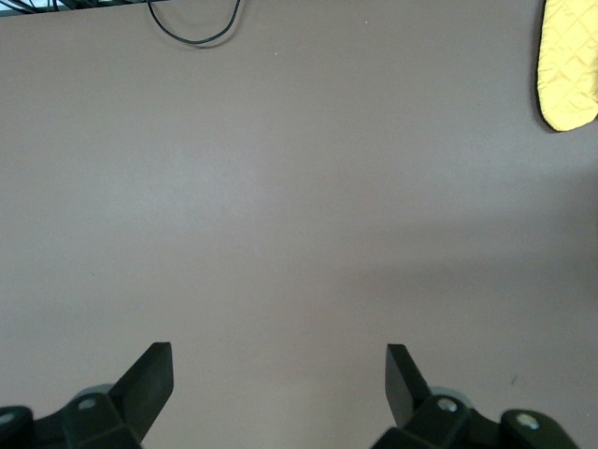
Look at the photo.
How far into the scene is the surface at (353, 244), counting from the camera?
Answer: From the lens, the surface at (353, 244) is about 0.613 m away.
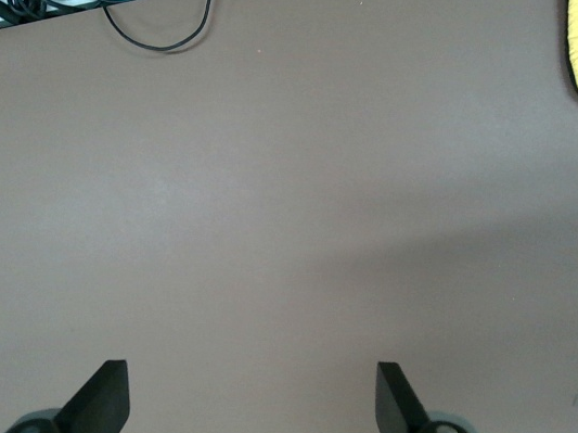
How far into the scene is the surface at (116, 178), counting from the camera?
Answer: From the lens, the surface at (116, 178) is about 0.605 m away.
